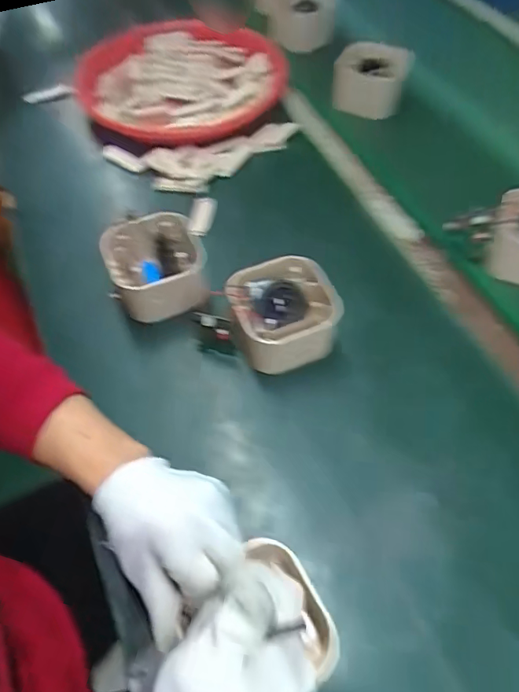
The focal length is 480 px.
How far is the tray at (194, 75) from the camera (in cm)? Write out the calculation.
Edges: (73, 82), (288, 82)
True size ≈ 32.8 cm
Size in pixels = 288 − 73 = 215 px
Distance = focal length × true size ÷ size in pixels = 480 × 32.8 ÷ 215 = 73.2 cm
